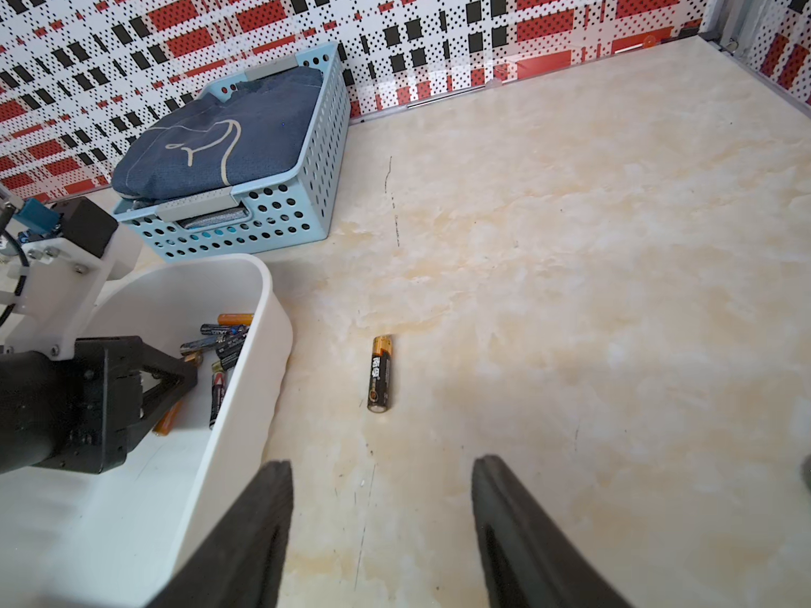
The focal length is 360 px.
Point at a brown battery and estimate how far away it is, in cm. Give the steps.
Pixel: (383, 343)
Endpoints: (378, 413), (381, 335)
Size in the image = sqrt((381 - 378)**2 + (413 - 335)**2) = 78 px
True size ~ 5.2 cm
Distance = focal length * true size / size in the image = 360 * 5.2 / 78 = 24.0 cm
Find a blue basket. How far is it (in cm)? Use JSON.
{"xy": [286, 200], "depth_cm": 33.4}
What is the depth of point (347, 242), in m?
0.363
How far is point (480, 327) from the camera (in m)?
0.265
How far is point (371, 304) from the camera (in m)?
0.307
